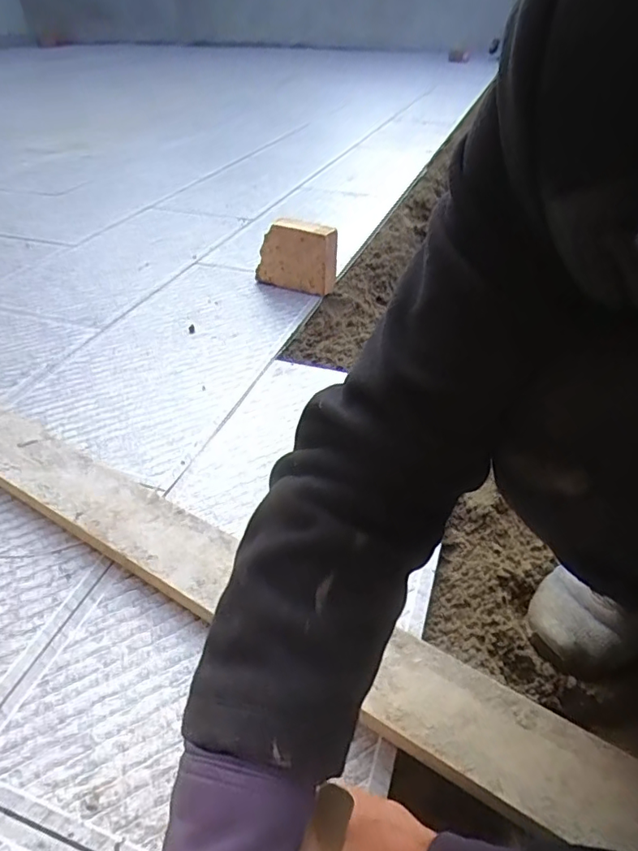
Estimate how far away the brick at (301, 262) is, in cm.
102.8
